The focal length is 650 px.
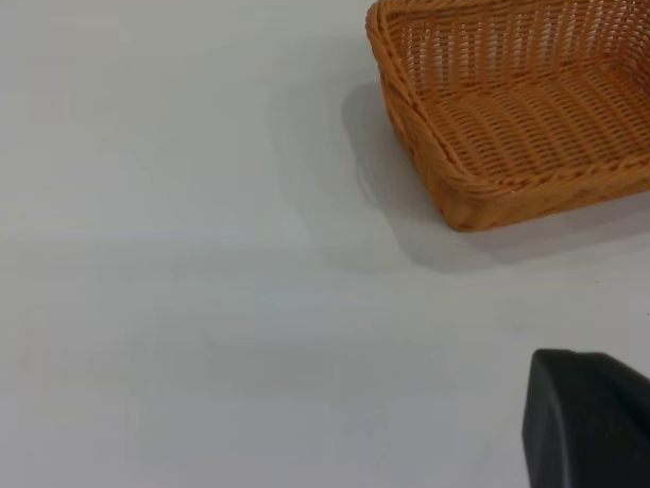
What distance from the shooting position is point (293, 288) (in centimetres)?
44.6

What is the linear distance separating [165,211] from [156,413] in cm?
15.1

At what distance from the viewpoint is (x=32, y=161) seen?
49.5cm

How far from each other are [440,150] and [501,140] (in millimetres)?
136

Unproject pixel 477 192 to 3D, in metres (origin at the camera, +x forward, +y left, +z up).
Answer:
(0.401, -0.094, 0.031)

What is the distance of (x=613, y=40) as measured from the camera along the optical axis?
567 mm

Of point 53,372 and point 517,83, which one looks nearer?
point 53,372

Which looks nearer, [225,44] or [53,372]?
[53,372]

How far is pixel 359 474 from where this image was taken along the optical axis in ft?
1.25

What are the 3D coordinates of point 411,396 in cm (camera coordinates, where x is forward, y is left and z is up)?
(40.8, -5.4, -9.6)

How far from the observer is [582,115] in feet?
1.78

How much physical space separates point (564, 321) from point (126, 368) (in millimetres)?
290

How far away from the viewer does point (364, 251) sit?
1.530 feet

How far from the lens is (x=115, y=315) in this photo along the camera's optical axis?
1.403ft

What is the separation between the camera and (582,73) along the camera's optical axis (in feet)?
1.87

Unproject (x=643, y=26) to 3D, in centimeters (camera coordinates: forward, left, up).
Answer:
(55.4, -26.8, 18.4)

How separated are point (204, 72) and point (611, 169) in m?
0.33

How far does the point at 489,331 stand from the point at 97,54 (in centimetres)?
39.5

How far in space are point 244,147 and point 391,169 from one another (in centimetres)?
11.7

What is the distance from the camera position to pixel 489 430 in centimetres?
39.9
